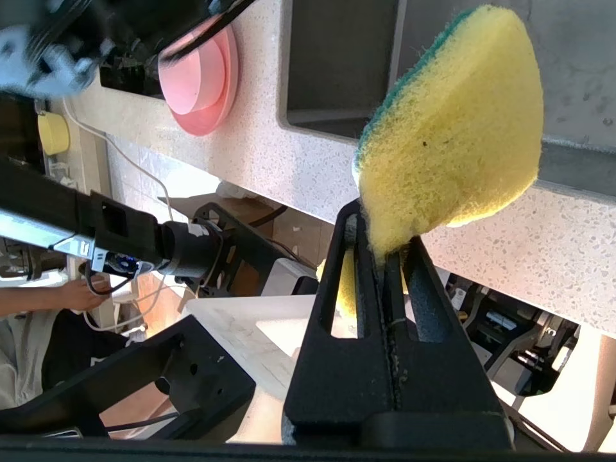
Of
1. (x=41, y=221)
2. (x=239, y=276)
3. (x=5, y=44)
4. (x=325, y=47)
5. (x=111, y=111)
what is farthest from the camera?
(x=111, y=111)

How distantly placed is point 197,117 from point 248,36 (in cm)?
13.7

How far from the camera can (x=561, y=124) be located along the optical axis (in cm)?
47.6

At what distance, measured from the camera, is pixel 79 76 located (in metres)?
0.310

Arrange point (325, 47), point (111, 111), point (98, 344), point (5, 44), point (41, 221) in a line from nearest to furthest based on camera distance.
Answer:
point (5, 44) < point (41, 221) < point (325, 47) < point (111, 111) < point (98, 344)

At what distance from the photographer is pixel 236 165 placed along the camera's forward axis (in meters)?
0.619

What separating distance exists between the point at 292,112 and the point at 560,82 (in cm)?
33.0

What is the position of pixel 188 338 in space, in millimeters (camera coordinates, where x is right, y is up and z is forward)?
(-93, -83, 327)

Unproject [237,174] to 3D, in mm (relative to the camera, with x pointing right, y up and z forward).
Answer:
(-104, 84, 620)

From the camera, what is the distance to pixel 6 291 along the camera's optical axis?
116.3 centimetres

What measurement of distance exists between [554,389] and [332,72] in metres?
0.890

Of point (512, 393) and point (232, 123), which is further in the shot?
point (512, 393)

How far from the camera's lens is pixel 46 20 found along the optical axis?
282 mm

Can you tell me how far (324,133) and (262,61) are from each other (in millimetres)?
133

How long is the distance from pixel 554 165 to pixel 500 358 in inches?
26.54

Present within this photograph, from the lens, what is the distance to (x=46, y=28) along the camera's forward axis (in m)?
0.284

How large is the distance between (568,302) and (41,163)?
56.40 inches

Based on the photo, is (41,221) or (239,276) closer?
(41,221)

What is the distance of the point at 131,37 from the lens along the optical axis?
0.969 feet

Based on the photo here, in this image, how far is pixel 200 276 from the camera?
67.7 cm

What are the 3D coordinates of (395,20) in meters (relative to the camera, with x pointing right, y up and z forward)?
(0.134, 0.322, 0.623)

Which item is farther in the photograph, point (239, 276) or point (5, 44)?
point (239, 276)

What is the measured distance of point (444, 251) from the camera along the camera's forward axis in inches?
15.48
